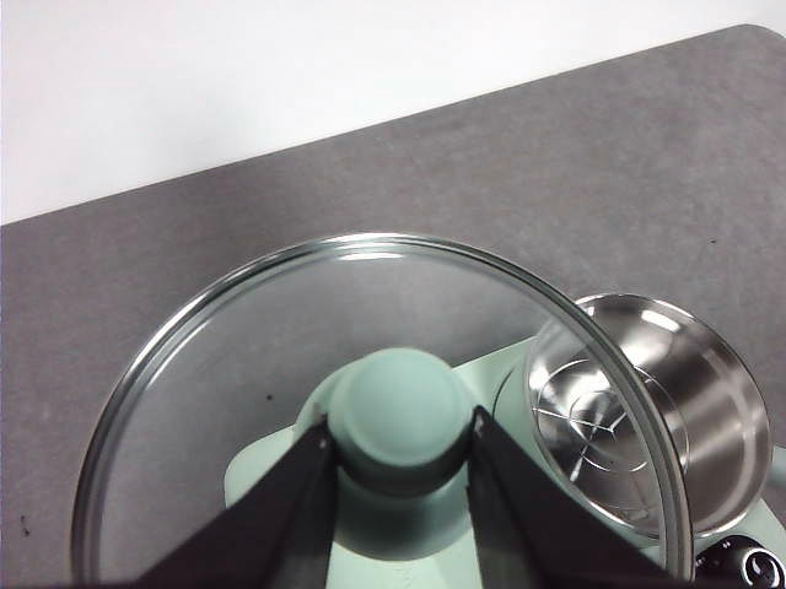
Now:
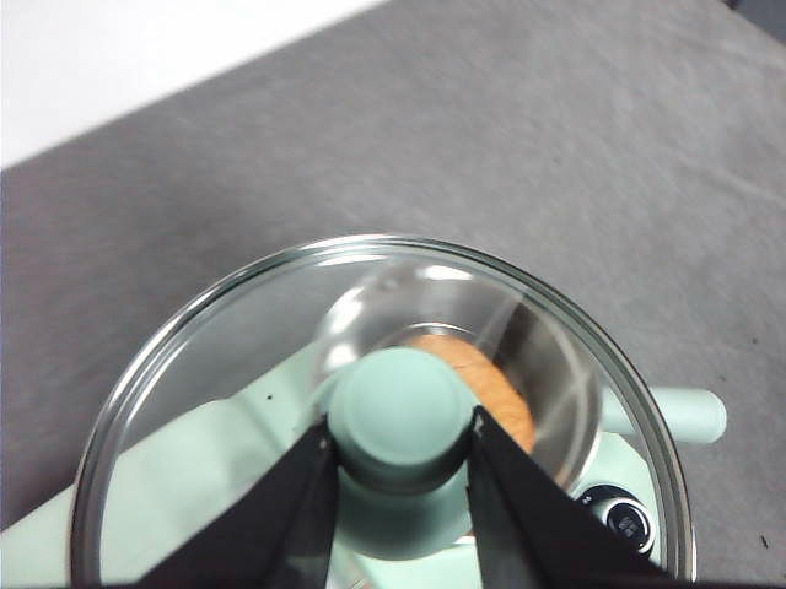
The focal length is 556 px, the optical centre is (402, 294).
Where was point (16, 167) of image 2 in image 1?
[253, 159]
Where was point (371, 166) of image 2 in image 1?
[544, 213]
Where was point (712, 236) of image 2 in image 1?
out of view
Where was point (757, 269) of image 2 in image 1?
out of view
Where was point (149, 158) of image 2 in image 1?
[359, 173]
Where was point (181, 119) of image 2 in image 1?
[388, 145]
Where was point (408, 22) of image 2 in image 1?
[589, 94]
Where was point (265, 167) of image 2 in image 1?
[453, 198]
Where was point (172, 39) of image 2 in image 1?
[400, 78]
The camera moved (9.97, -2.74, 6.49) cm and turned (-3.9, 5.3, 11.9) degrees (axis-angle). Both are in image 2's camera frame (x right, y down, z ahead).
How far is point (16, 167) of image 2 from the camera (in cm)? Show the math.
Same point in image 1: (253, 159)
Lens distortion: small
With the camera's turn undone = (253, 159) rotated by (3.9, -5.3, -11.9) degrees = (163, 154)
Disparity in x = 163 - 16 = 147 px
Pixels from centre = 163 - 402 = -239 px
Depth = (focal length * move right - pixels from centre * move ahead) / disparity = (556 * 9.97 - (-239) * 6.49) / 147 = (5543.32 - (-1551.11)) / 147 = 7094.43 / 147 = 48.3 cm
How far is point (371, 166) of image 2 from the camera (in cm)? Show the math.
Same point in image 1: (544, 213)
Lens distortion: small
With the camera's turn undone = (544, 213) rotated by (3.9, -5.3, -11.9) degrees = (469, 154)
Disparity in x = 469 - 371 = 98 px
Pixels from centre = 469 - 402 = 67 px
Depth = (focal length * move right - pixels from centre * move ahead) / disparity = (556 * 9.97 - 67 * 6.49) / 98 = (5543.32 - 434.83) / 98 = 5108.49 / 98 = 52.1 cm
